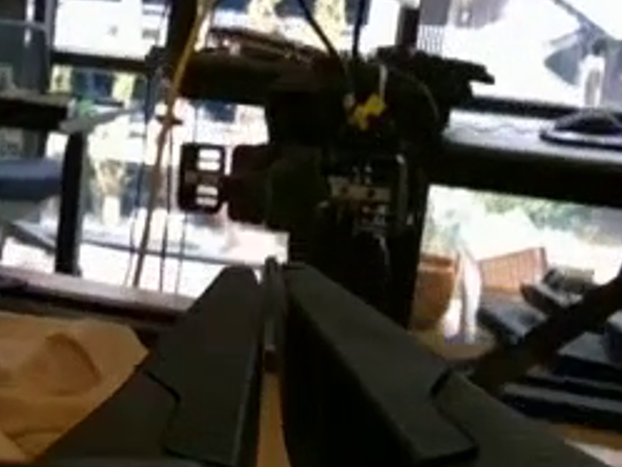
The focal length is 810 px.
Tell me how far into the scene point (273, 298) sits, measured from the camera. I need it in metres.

about 0.098 metres

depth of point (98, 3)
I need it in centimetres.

about 293.5 centimetres

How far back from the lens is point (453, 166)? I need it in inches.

about 47.1 inches

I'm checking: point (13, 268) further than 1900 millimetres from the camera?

no

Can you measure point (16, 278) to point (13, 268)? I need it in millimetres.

about 38 millimetres

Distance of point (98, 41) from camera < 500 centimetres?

yes

